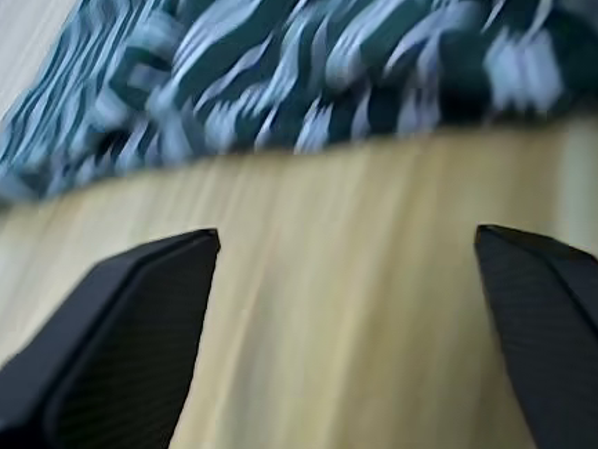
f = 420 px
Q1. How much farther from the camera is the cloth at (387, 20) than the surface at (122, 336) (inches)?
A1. about 2.8 inches

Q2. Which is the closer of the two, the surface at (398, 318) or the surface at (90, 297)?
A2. the surface at (90, 297)

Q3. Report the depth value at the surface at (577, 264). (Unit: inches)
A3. about 2.6 inches

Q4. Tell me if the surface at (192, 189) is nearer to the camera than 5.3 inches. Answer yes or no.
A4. no

